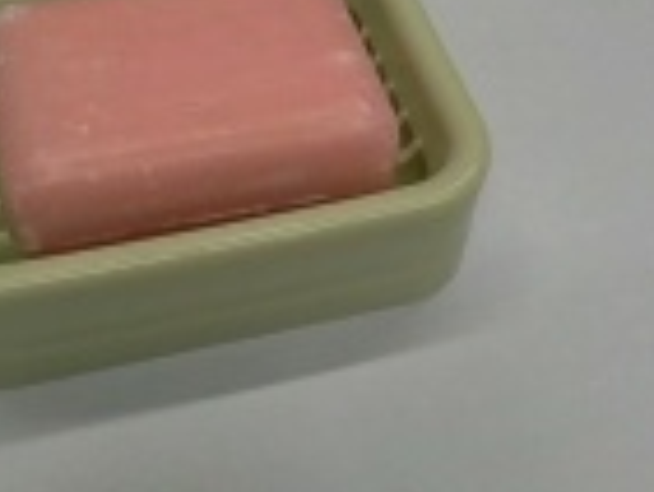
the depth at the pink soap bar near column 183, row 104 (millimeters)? About 188 millimeters
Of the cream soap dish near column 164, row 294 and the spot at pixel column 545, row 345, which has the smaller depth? The cream soap dish near column 164, row 294
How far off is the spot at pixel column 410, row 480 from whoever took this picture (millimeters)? About 201 millimeters
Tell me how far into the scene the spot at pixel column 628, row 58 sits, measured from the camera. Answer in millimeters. About 275 millimeters
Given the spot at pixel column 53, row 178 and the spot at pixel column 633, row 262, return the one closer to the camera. The spot at pixel column 53, row 178
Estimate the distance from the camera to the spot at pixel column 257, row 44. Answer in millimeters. About 198 millimeters
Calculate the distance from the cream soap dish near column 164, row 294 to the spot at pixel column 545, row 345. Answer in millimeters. About 84 millimeters
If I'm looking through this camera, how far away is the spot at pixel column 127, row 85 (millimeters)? About 188 millimeters
